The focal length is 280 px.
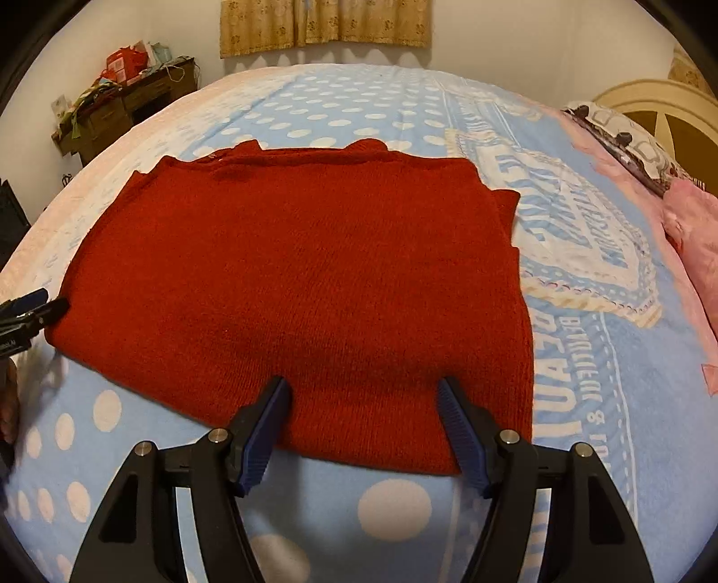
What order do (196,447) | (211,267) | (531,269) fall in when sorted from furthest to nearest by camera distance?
(531,269) > (211,267) > (196,447)

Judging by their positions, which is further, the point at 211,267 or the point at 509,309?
the point at 211,267

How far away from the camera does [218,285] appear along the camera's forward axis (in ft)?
0.471

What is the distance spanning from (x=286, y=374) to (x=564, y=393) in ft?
0.503

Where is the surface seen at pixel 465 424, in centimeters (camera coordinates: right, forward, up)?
(3.4, 8.2, -3.8)

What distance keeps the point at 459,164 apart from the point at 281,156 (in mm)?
169

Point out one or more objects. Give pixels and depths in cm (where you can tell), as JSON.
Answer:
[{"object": "crumpled pink cloth", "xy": [691, 224]}, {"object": "patterned pillow", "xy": [623, 134]}, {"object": "large shield-shaped crest", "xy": [579, 242], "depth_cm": 20.3}, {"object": "red sweater", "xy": [310, 287], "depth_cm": 14.0}]

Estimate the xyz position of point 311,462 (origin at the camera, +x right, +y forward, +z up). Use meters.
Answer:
(-0.022, 0.104, -0.066)

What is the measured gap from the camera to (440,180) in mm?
206

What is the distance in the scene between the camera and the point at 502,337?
118 millimetres

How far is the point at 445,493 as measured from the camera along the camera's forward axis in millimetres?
96

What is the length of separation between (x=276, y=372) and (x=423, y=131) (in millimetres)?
348

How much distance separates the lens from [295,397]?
11.4 centimetres

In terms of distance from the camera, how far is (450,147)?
282 millimetres

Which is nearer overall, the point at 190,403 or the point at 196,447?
the point at 196,447

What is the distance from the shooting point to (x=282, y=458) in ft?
0.342

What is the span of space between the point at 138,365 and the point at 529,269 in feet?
0.877

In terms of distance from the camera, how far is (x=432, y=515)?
0.090 m
